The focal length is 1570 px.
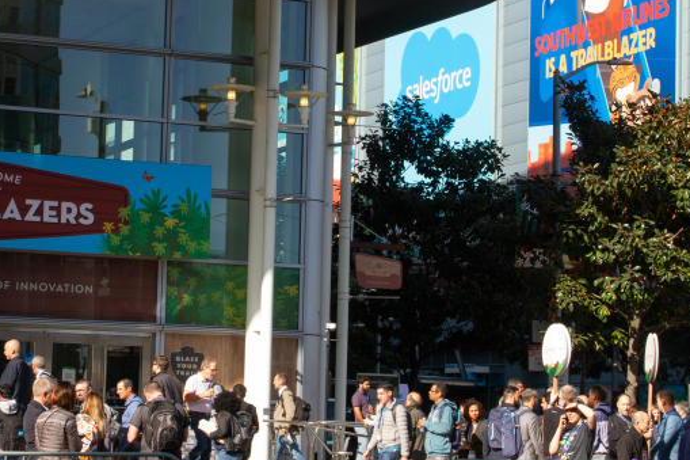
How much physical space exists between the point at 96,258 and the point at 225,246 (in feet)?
6.90

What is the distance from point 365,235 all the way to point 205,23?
14.2 metres

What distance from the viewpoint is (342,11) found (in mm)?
27866

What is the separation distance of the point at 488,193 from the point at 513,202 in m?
0.88

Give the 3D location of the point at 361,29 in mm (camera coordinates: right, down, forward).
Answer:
(329, -4043, 31640)

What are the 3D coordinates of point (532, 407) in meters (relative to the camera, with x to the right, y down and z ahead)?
(2.21, 2.10, 18.93)

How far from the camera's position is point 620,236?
32.4 metres

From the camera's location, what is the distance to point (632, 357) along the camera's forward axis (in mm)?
34164

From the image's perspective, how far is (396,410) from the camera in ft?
61.6

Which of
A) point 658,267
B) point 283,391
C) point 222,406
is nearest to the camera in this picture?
point 222,406

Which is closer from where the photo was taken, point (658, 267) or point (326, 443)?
point (326, 443)

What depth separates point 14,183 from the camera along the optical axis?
2345 cm

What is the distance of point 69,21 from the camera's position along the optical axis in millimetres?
24294

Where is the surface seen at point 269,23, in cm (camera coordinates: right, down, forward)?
(-119, -324, 2458)

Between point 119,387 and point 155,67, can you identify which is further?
point 155,67

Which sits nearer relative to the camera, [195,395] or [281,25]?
[195,395]

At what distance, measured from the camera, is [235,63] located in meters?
25.2

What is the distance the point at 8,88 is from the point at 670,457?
12.1 metres

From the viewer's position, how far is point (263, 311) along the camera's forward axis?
2433 cm

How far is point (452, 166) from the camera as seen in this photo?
38682 mm

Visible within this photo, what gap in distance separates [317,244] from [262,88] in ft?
8.92

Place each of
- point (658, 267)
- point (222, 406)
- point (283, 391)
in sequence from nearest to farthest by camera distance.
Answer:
point (222, 406)
point (283, 391)
point (658, 267)

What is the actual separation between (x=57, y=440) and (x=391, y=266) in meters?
15.3
